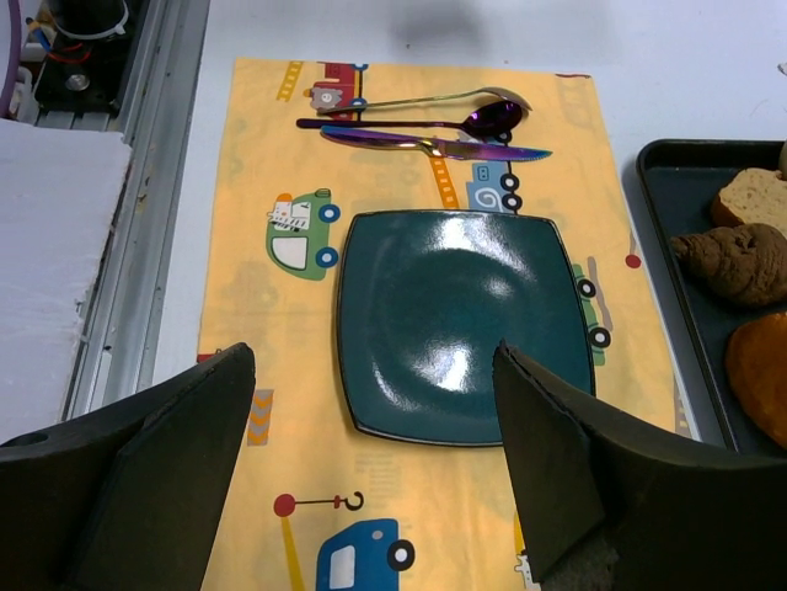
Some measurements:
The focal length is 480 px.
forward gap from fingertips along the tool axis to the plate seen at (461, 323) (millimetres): 133
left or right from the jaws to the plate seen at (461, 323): right
